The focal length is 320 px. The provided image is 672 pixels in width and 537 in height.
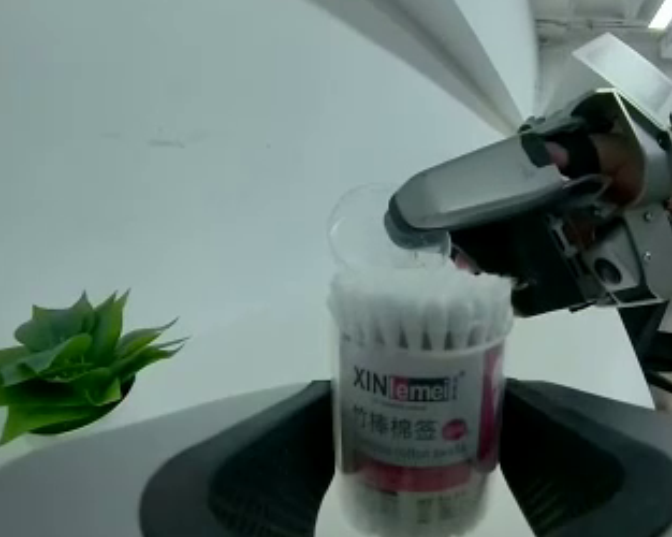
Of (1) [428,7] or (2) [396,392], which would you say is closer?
(2) [396,392]

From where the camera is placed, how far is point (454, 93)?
4.034 feet

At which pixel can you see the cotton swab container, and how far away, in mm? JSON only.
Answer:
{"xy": [419, 409], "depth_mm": 73}

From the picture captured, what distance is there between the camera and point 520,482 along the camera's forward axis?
0.243 ft

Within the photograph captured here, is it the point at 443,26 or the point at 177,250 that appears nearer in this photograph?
the point at 177,250

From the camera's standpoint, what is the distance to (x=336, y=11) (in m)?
0.570

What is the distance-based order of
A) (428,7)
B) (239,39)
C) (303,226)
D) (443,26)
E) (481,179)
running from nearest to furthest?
(481,179)
(239,39)
(303,226)
(428,7)
(443,26)

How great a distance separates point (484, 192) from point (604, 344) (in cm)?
49.3

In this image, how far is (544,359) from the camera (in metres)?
0.404

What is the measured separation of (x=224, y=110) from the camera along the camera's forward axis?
17.71 inches

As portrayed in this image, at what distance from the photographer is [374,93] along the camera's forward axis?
0.747 meters

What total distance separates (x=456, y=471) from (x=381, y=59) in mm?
899

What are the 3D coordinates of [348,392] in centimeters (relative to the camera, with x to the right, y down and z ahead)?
(0.3, 3.2, 8.4)

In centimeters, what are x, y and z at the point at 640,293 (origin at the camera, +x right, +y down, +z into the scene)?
(15.0, 1.8, 12.0)

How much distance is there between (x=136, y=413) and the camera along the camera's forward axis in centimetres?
34.3

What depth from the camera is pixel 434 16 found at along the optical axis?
78.3cm

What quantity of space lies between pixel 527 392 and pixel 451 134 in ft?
4.689

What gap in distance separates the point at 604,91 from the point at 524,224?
0.085 metres
